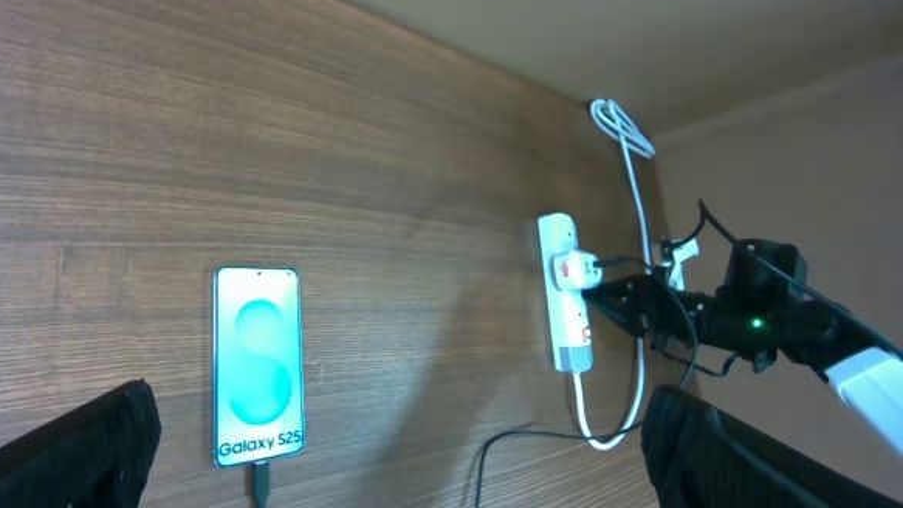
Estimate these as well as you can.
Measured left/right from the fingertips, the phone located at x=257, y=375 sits 115 millimetres left.
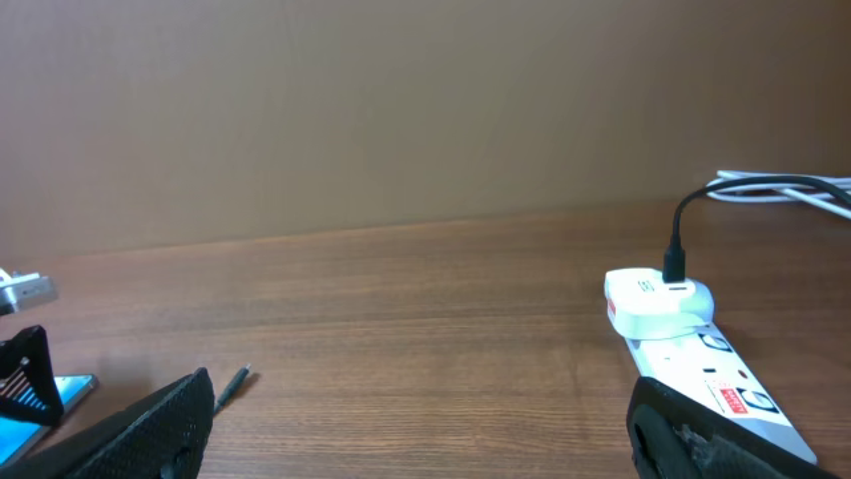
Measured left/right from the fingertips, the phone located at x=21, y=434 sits 326 millimetres left.
